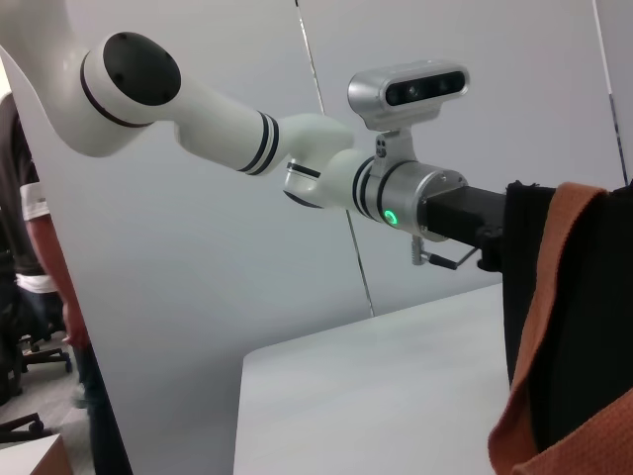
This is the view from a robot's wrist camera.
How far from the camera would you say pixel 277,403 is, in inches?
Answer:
Estimated at 25.9 in.
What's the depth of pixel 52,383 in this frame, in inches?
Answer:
About 123.8 in.
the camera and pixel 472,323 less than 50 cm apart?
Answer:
no
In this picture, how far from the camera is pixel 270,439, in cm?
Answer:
About 57.5 cm.
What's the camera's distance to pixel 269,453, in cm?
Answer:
Somewhere near 54.8 cm.
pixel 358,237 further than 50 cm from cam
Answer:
yes
